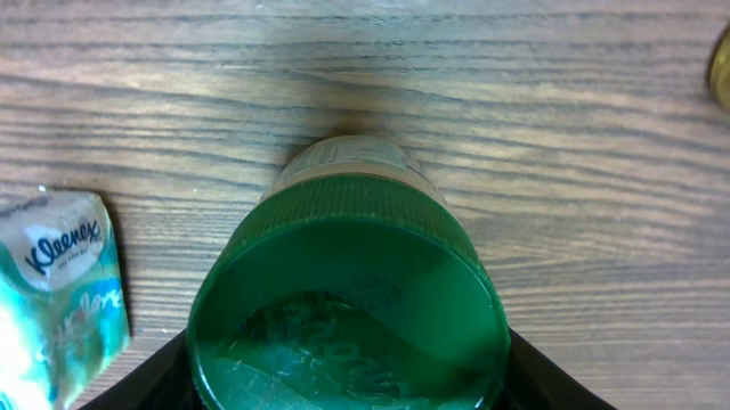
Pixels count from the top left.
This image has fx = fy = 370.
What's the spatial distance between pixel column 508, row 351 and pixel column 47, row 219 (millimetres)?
145 mm.
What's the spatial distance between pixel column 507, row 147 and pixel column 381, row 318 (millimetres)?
106 mm.
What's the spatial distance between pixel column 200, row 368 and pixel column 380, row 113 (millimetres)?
105 mm.
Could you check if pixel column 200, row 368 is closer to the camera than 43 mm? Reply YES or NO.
NO.
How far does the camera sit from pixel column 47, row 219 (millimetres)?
122 mm.
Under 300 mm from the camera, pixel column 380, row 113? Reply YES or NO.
YES.
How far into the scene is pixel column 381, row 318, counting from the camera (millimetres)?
68 mm.
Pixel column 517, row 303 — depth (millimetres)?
172 mm.
